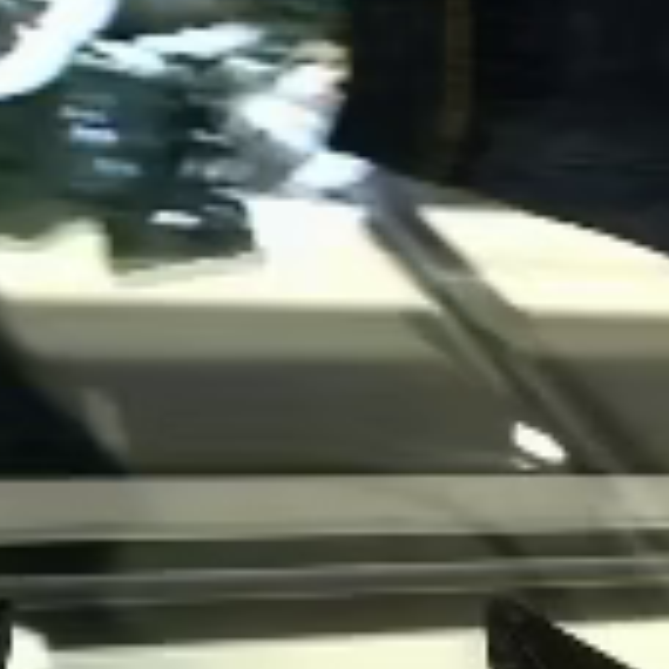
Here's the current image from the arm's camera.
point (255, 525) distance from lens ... 23.8 cm
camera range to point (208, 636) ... 24.4 cm
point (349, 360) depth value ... 23.1 cm
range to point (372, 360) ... 23.2 cm
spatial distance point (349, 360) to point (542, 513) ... 5.2 cm
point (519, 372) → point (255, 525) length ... 5.2 cm
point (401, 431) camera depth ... 23.9 cm
